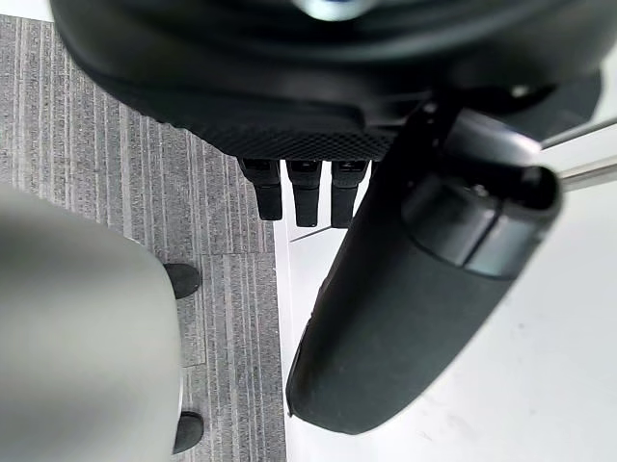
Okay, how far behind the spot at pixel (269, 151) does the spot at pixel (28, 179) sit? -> 16.3 inches
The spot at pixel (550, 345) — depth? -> 6.2 inches
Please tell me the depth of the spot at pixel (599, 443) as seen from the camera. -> 5.4 inches
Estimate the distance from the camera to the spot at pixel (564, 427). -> 6.0 inches
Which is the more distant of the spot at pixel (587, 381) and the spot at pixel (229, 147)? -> the spot at pixel (587, 381)
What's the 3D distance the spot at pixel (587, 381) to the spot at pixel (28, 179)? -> 30.0 inches
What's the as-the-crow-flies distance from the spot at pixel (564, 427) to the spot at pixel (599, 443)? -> 0.6 inches
